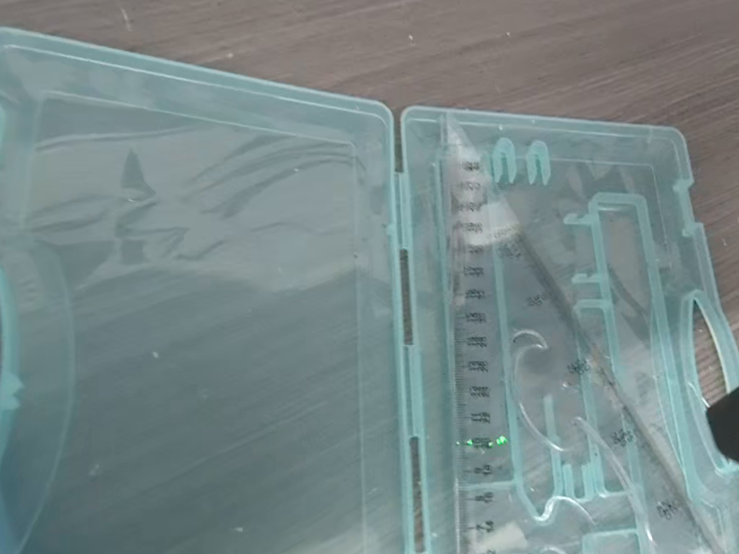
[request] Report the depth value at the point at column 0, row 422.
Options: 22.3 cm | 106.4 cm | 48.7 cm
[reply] 22.3 cm
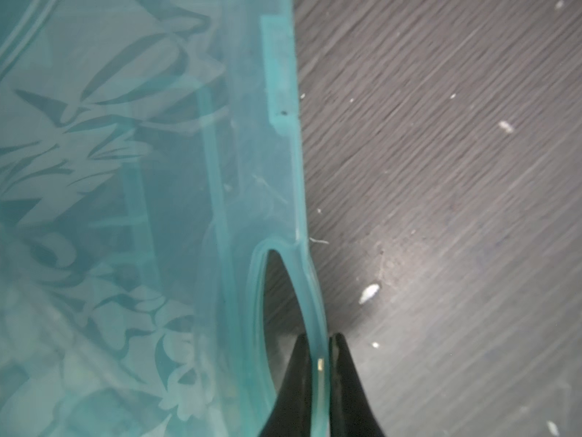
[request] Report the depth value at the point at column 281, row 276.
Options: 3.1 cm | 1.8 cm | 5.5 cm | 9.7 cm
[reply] 9.7 cm
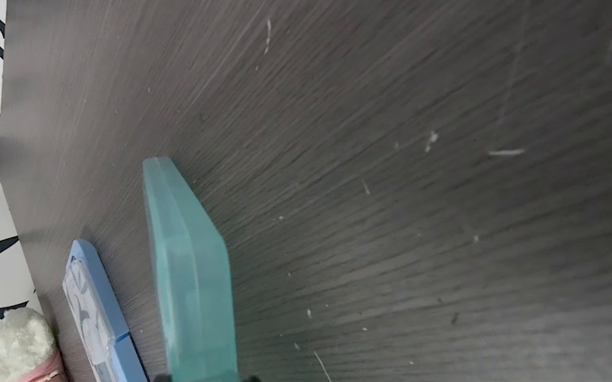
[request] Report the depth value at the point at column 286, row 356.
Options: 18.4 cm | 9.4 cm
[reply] 18.4 cm
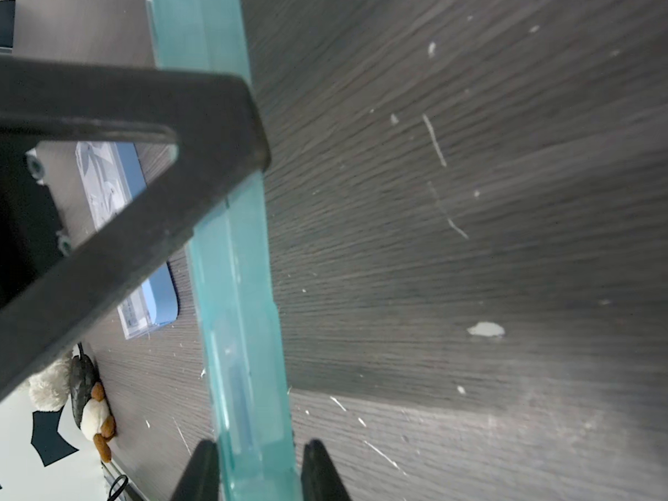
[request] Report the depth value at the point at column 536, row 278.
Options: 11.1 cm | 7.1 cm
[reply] 11.1 cm
